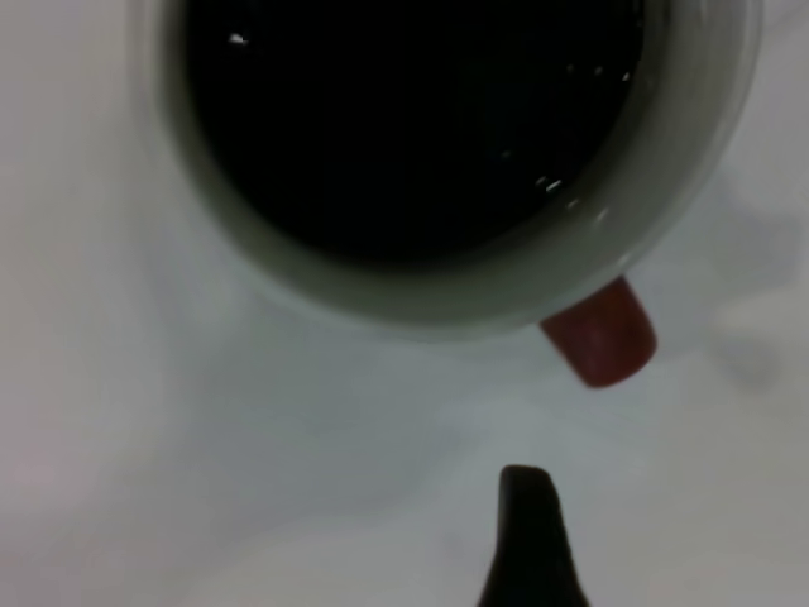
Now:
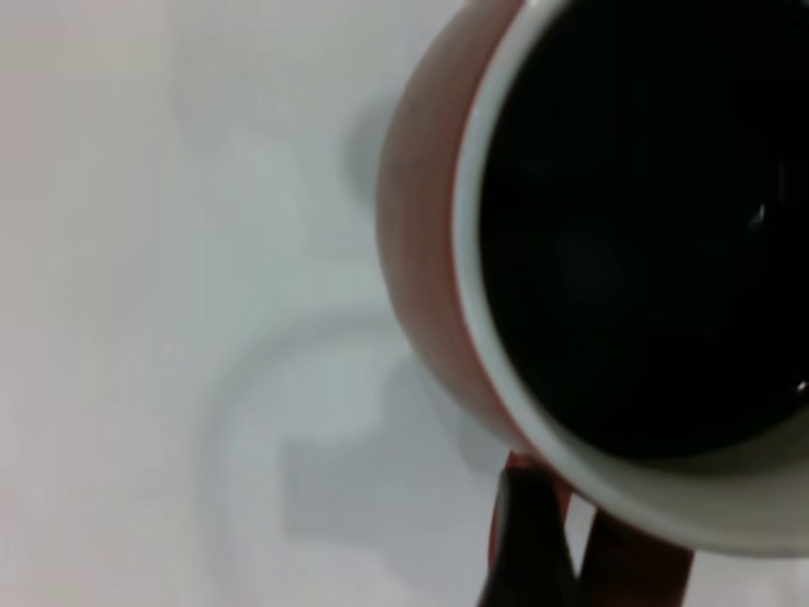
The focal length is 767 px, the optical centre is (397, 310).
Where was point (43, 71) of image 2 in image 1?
out of view
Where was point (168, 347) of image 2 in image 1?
out of view
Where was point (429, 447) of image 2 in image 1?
out of view
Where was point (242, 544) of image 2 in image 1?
out of view
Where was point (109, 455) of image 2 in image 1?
out of view
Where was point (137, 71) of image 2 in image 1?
out of view
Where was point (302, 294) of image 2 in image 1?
out of view
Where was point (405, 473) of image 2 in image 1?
out of view
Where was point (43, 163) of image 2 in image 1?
out of view
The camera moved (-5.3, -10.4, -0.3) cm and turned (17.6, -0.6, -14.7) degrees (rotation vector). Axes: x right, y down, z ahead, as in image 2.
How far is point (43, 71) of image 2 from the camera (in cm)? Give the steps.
Same point in image 1: out of view, so can't triangulate
Depth ≈ 17.9 cm
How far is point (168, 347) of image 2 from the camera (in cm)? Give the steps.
Same point in image 1: out of view, so can't triangulate
Depth ≈ 19.1 cm
